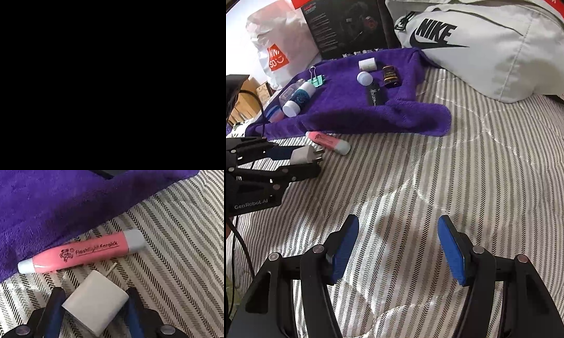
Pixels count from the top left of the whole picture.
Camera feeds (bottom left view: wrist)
Tell me how long the pink pen at (82, 252) is, end to end. Give it in millimeters. Just the number.
89

The pink pen at (82, 252) — how wide is it in reality in millimeters? Just the number.
16

Find which of the pink pen at (82, 252) and the charger at (95, 305) lies farther from the camera.
pink pen

